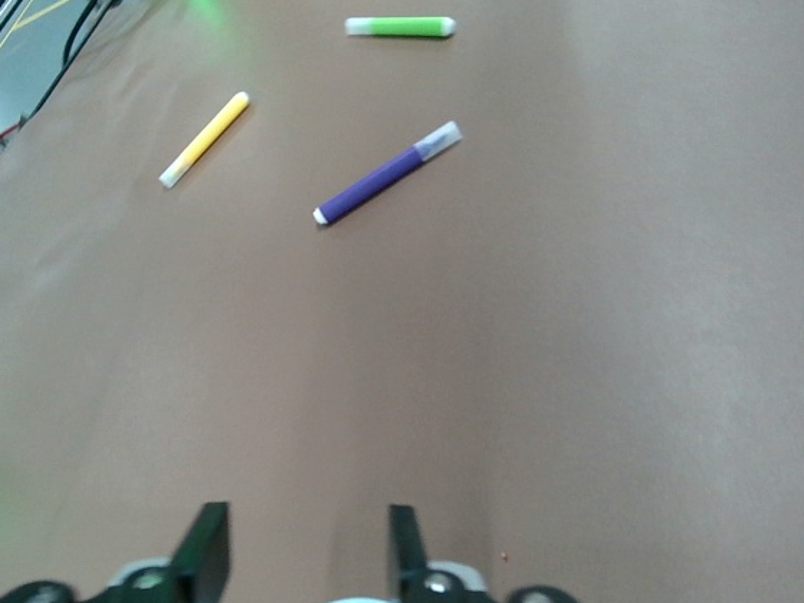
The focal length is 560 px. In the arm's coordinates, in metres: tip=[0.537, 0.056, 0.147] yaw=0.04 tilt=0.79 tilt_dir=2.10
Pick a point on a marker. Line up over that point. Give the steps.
Marker: at (448, 134)
Spot straight below the gripper: (455, 592)
Error right in the picture ≈ 0.036 m
Error up in the picture ≈ 0.327 m
Picture right, in the arm's axes = (cos(yaw), sin(yaw)) = (cos(0.04), sin(0.04)) = (0.999, 0.040)
Picture up, in the arm's axes = (-sin(yaw), cos(yaw)) = (-0.040, 0.999)
Move = error right * picture right + error up * picture up = 0.036 * (0.999, 0.040) + 0.327 * (-0.040, 0.999) = (0.023, 0.328) m
New position = tip + move = (0.537, 0.056) + (0.023, 0.328) = (0.560, 0.384) m
Length of the move = sqrt(0.023^2 + 0.328^2) = 0.329 m
Lined up to begin with (within 0.02 m)? 0.329 >= 0.02, so no
